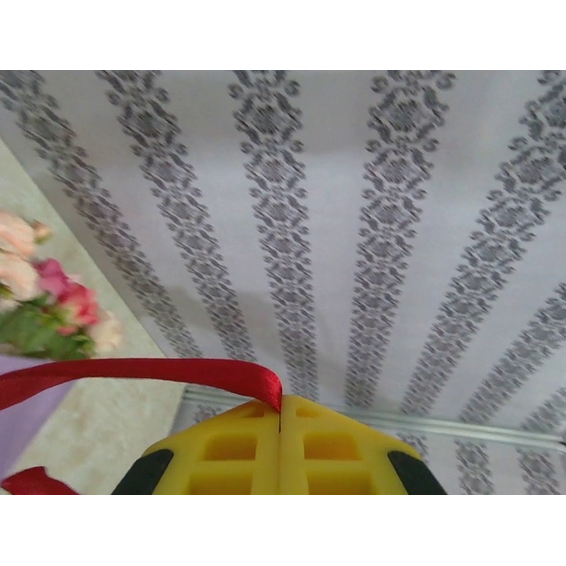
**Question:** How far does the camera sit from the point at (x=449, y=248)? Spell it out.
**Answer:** Forty-five centimetres.

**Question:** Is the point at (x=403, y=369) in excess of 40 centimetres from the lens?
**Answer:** Yes.

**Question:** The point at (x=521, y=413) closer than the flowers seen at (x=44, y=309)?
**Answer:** No.

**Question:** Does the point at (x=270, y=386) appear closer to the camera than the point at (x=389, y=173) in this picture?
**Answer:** Yes.

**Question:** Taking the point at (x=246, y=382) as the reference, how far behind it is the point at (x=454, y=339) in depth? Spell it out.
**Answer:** Fifty-two centimetres.

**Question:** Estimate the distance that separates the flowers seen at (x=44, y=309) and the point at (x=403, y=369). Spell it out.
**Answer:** Sixty-four centimetres.

